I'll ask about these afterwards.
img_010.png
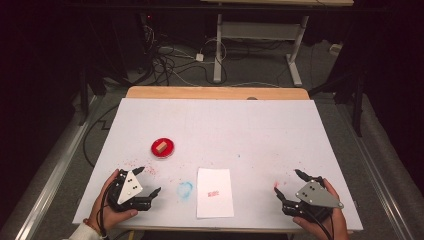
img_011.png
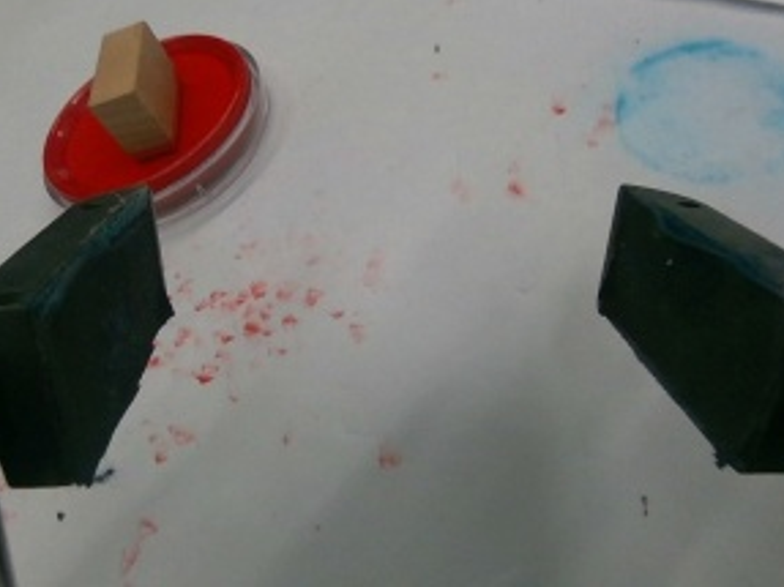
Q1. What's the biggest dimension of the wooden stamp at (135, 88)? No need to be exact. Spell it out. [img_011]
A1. four centimetres

